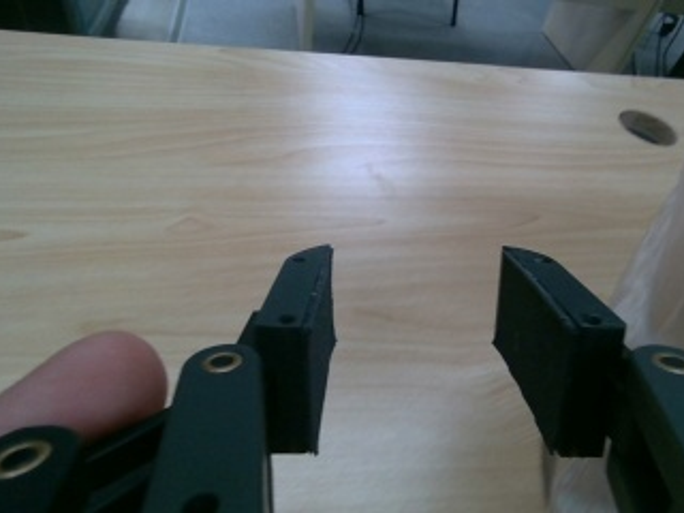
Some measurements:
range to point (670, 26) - 1.980 m
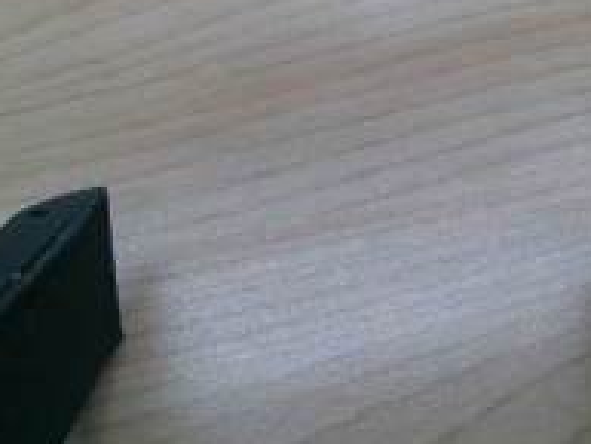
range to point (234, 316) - 0.105 m
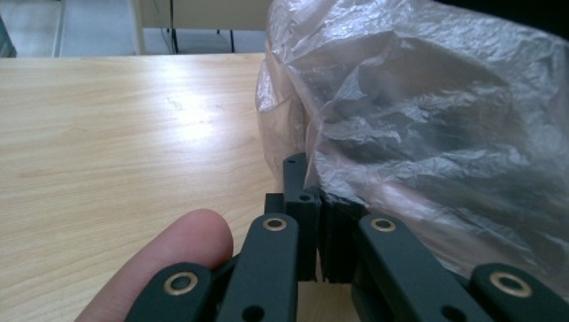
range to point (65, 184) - 0.243 m
